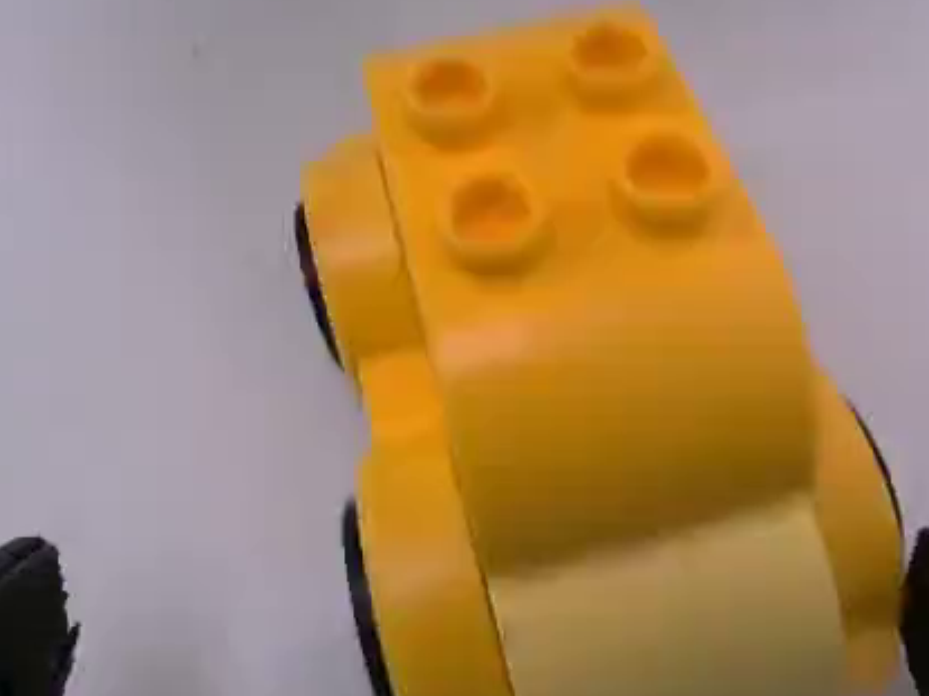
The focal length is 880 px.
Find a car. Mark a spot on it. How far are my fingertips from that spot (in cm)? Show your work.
Where the fingertips would meet: at (488, 582), depth ≈ 9.5 cm
Car: at (603, 410), depth ≈ 7.9 cm
Forward = object depth − fingertip depth = 7.9 − 9.5 = -1.6 cm
Right of the fingertips ≈ 1.0 cm
Down from the fingertips ≈ -2.1 cm
Total distance = √(forward² + right² + down²) = √((-1.6)² + 1.0² + (-2.1)²) = 2.8 cm
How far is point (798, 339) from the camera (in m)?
0.08
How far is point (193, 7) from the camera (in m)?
0.20
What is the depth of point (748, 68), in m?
0.17
